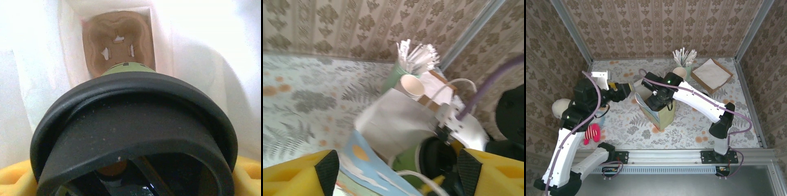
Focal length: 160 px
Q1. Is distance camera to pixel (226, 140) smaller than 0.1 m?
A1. Yes.

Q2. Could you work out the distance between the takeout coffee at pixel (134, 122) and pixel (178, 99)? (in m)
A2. I get 0.021 m.

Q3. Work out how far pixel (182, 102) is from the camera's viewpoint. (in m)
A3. That's 0.062 m.

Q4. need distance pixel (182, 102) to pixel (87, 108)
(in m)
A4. Looks like 0.037 m.

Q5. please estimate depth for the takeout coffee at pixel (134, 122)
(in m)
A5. Around 0.051 m.

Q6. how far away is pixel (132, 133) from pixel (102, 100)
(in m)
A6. They're about 0.021 m apart.

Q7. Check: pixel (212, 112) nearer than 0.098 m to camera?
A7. Yes.

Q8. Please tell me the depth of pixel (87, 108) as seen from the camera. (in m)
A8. Around 0.062 m.

